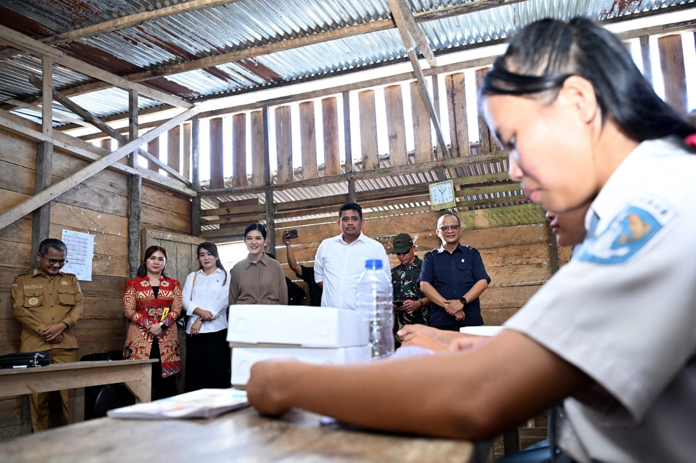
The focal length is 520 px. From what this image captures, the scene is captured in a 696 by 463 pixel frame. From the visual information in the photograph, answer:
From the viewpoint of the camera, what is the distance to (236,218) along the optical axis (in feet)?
23.6

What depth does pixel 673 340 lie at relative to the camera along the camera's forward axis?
23.0 inches

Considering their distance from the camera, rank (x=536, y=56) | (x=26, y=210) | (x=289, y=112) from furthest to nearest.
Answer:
(x=289, y=112), (x=26, y=210), (x=536, y=56)

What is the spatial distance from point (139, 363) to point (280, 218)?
133 inches

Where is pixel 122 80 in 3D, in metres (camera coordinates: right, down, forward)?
(-2.72, -1.82, 6.21)

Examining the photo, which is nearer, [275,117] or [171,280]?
[171,280]

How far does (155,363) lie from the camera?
526 centimetres

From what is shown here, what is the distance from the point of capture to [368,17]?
5266 mm

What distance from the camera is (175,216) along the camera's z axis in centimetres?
715

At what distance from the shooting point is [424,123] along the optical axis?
648 cm

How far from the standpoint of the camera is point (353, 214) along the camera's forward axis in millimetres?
5180

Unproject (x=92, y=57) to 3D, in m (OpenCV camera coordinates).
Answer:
(-2.89, -1.97, 5.83)

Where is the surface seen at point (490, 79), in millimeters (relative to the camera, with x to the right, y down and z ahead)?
(242, -259, 875)

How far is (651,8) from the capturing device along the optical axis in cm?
556

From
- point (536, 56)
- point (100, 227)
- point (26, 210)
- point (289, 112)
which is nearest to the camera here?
point (536, 56)

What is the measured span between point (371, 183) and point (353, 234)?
2438 millimetres

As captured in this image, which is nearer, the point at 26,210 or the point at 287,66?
the point at 26,210

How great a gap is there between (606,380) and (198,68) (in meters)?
6.07

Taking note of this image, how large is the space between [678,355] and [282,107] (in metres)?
6.93

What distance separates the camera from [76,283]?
204 inches

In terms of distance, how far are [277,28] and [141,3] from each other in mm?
1338

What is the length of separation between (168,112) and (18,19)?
93.7 inches
